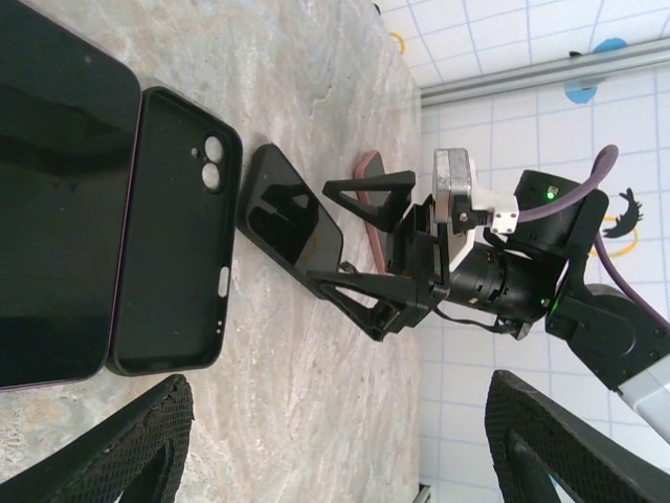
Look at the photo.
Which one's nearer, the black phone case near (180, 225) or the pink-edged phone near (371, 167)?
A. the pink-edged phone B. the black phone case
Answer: B
